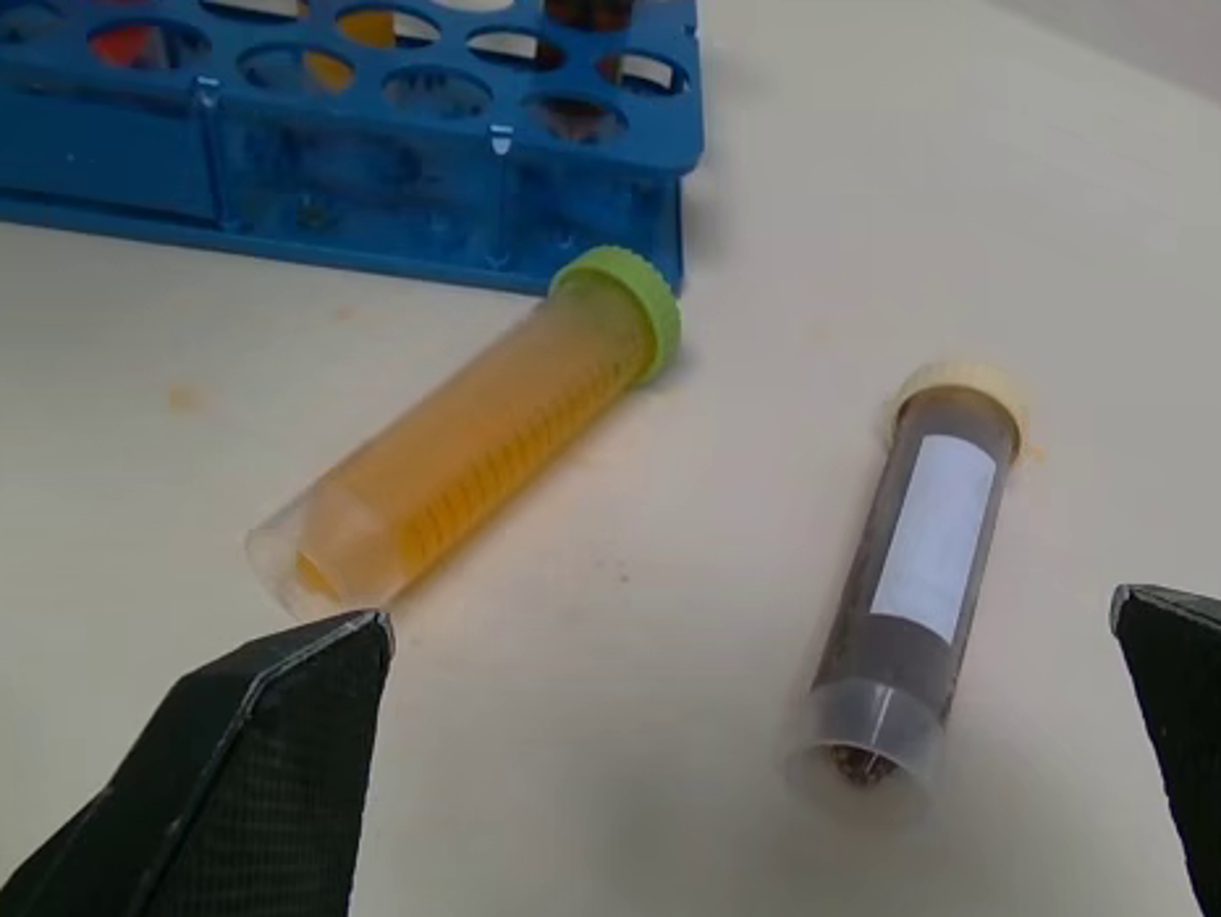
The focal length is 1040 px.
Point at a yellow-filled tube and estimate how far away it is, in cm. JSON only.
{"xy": [438, 472], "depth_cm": 21.4}
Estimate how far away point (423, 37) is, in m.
0.311
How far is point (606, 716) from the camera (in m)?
0.212
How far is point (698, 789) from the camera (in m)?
0.205
